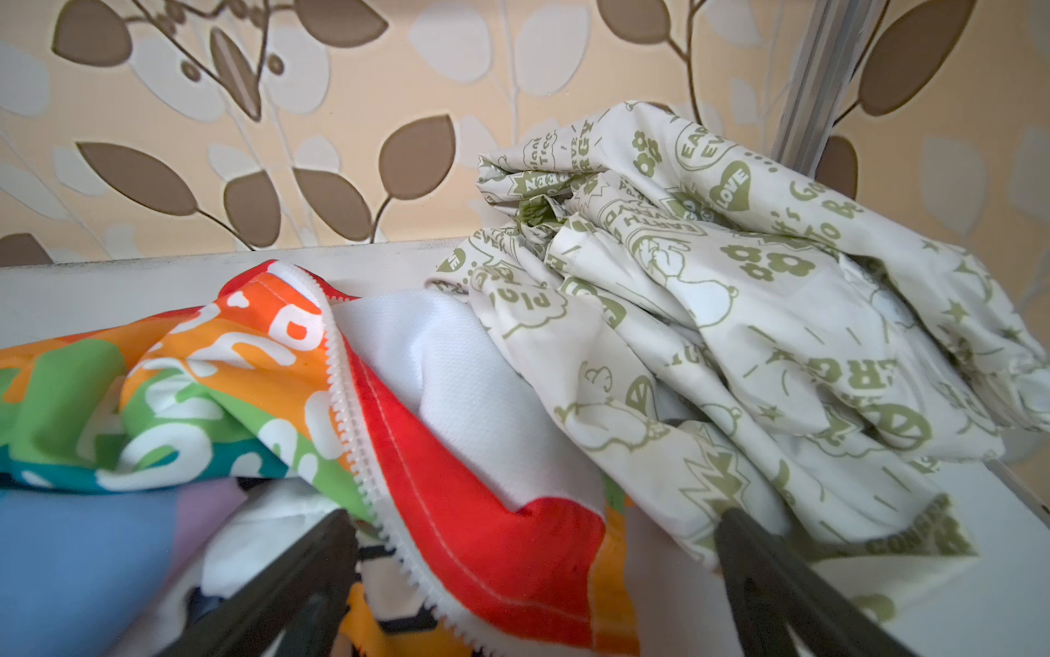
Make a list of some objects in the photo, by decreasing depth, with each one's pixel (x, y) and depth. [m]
- white green printed cloth: [717, 326], 0.146 m
- colorful printed cloth: [404, 414], 0.134 m

